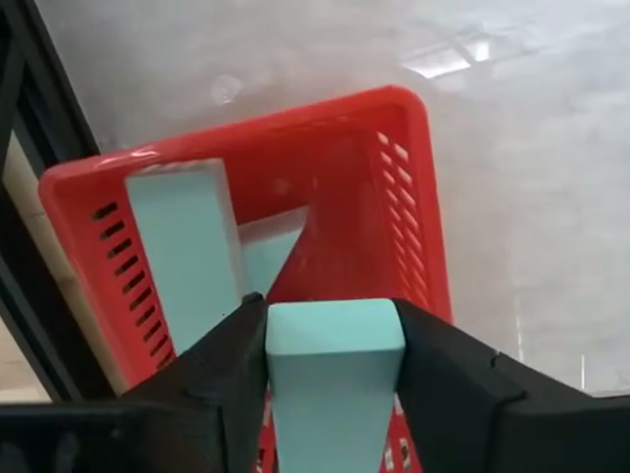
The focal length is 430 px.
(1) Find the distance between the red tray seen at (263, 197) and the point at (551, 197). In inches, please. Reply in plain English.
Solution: Around 4.6 in.
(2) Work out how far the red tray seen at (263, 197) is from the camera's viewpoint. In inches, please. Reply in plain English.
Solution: Looks like 7.0 in.
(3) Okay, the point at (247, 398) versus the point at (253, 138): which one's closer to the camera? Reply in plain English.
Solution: Should be the point at (247, 398).
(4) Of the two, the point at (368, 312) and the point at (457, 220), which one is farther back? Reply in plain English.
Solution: Looks like the point at (457, 220).
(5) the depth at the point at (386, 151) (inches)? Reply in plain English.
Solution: I'd estimate 6.0 in.
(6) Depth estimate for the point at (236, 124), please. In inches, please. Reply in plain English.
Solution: I'd say 4.5 in.
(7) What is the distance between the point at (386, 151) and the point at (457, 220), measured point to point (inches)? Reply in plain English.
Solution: 2.0 in
